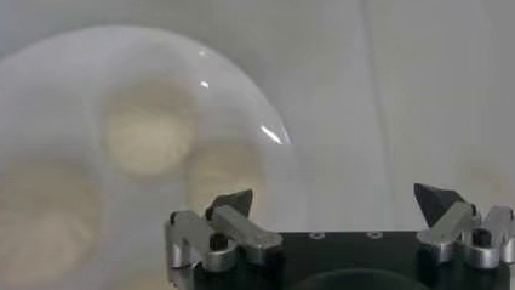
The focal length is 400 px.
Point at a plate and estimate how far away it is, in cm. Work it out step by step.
Pixel: (26, 112)
Opposite edges: (31, 47), (127, 272)
Size in the image = √((127 - 31)² + (272 - 47)²) = 245 px
Actual size ≈ 18.8 cm
Distance = focal length · actual size / size in the image = 400 · 18.8 / 245 = 30.7 cm
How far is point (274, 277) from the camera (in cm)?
14.2
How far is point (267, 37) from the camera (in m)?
0.492
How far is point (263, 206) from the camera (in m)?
0.416
